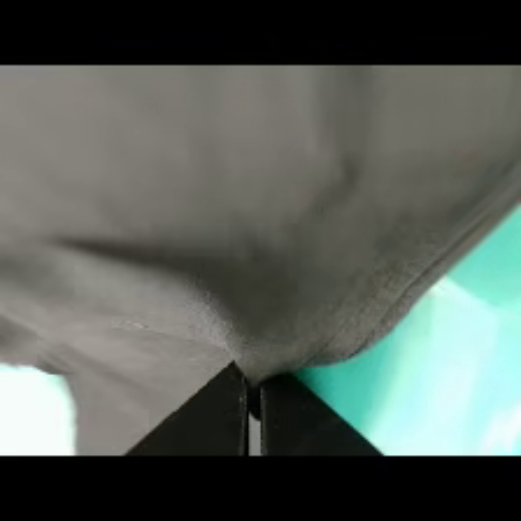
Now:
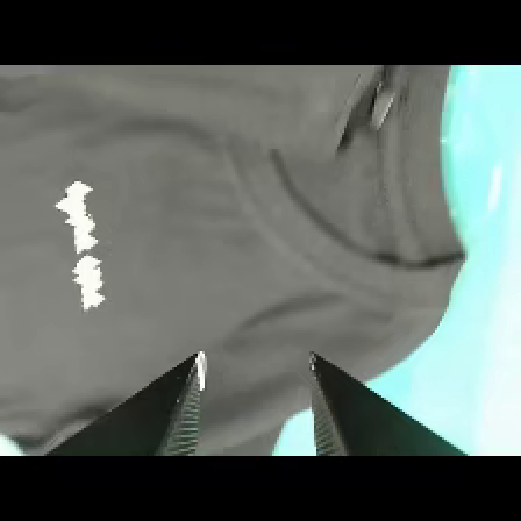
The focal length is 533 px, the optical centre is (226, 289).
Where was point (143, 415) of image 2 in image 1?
on the gripper
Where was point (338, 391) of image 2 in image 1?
on the gripper
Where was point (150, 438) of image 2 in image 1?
on the gripper
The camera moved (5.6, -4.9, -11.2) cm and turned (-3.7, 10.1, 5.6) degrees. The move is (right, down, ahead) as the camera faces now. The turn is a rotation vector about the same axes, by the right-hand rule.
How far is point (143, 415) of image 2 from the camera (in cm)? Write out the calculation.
In image 1: it moves with the camera, so can't triangulate
Estimated depth ≈ 12.1 cm
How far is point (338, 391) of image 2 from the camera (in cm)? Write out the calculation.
In image 1: it moves with the camera, so can't triangulate
Estimated depth ≈ 14.0 cm
